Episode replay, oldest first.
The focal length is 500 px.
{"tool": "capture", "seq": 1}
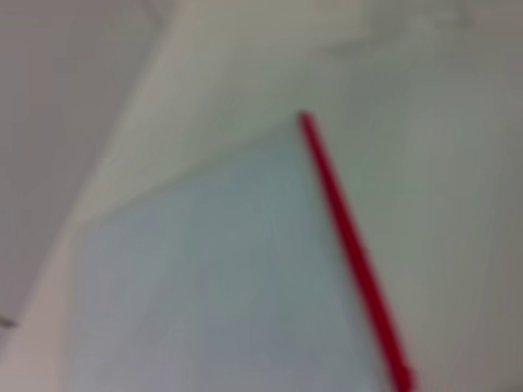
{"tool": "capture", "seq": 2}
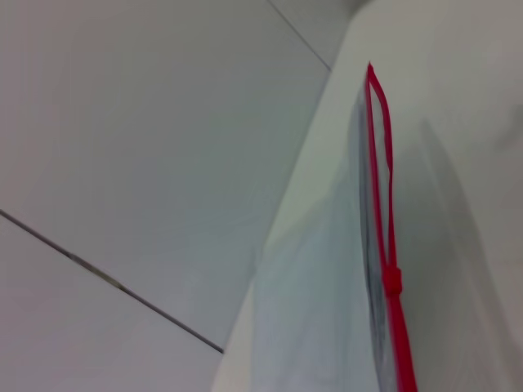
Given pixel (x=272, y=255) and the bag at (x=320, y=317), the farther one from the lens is pixel (x=272, y=255).
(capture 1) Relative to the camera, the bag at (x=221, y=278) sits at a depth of 39.0cm.
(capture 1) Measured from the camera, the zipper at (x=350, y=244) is 34.8cm away.
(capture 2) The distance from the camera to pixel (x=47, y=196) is 40.8cm.
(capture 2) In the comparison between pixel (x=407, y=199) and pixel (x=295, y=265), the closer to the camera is pixel (x=407, y=199).
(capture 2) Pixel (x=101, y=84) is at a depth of 45.2cm.
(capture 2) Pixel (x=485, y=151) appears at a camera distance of 38.5cm.
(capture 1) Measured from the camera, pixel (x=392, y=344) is 29.6cm away.
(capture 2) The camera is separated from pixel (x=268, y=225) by 57.4cm.
